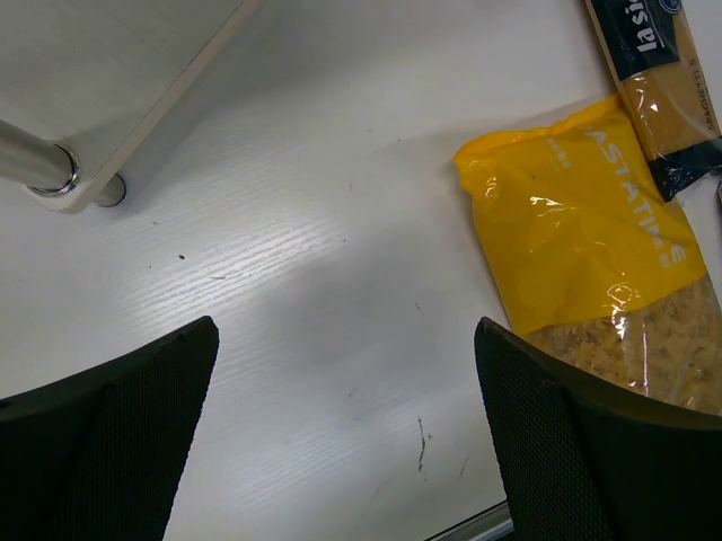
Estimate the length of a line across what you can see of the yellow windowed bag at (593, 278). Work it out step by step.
Physical size ≈ 14.0 cm
Opposite edges: (507, 310), (695, 241)
Size in the image = sqrt((695 - 507)^2 + (310 - 241)^2) = 200 px
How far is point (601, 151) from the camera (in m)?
0.309
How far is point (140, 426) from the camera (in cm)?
9.8
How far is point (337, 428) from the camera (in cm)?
32.8
